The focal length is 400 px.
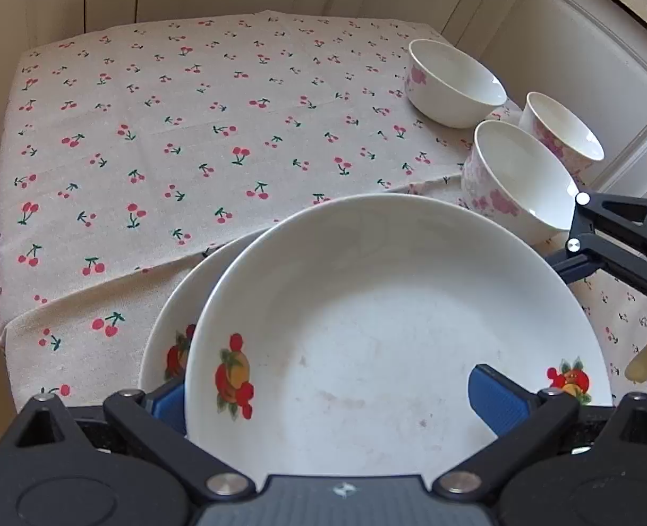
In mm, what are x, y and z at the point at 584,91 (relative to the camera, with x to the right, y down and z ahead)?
(546, -372, 650)

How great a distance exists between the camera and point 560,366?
0.531ft

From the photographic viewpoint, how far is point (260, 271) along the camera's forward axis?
15.2 centimetres

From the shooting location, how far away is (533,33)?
689 mm

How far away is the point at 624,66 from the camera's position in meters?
0.546

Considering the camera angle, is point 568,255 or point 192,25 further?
point 192,25

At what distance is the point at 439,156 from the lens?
1.097 feet

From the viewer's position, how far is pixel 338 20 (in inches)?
17.18

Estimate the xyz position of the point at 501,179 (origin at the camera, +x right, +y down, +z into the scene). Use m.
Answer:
(0.155, -0.074, 0.318)

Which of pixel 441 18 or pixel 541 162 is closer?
pixel 541 162

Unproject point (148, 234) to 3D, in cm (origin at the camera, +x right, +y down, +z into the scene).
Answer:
(-10.2, -1.7, 21.5)

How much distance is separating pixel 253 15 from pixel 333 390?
41.9cm

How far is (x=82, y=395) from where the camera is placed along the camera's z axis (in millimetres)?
157

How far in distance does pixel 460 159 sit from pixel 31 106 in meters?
0.380

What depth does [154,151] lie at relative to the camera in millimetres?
247

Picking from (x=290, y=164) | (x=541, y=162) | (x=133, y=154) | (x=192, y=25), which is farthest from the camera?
(x=192, y=25)

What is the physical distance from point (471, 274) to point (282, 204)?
0.419ft

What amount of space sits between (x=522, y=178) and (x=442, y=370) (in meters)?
0.226

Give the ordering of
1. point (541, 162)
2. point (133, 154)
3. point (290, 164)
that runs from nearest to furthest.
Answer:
point (133, 154)
point (290, 164)
point (541, 162)

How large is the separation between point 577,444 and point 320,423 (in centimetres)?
9.8

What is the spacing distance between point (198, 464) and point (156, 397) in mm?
45

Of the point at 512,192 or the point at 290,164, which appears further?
the point at 512,192

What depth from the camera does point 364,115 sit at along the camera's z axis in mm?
333
